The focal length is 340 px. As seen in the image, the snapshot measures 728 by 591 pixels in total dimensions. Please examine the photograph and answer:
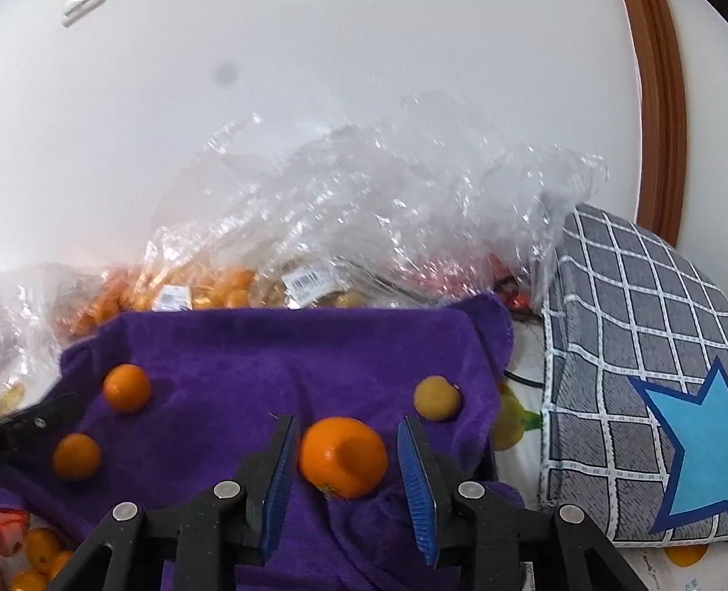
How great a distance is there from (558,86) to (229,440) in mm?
526

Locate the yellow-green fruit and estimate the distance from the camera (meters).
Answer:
(437, 397), 0.191 meters

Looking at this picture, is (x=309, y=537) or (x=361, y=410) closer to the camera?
(x=309, y=537)

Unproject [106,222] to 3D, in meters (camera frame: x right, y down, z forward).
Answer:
(-0.383, -0.124, 0.403)

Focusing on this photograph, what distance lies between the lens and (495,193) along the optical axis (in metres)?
0.24

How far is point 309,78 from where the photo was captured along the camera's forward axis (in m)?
0.34

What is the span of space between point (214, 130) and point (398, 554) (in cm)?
45.3

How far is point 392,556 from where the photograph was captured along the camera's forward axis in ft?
0.39

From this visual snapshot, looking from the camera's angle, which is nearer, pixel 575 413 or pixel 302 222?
pixel 575 413

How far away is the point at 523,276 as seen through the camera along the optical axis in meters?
0.26

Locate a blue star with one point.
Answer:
(675, 405)

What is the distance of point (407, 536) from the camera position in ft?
0.42

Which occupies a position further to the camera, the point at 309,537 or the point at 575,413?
the point at 575,413

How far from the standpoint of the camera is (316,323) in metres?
0.26

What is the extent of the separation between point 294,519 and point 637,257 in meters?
0.35

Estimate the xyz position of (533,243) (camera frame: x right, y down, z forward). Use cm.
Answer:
(12.8, -4.3, 23.7)

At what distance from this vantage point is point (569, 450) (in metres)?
0.14

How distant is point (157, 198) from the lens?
39.6cm

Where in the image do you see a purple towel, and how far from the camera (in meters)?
[241,360], 0.264 meters

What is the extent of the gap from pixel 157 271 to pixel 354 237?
0.24 meters
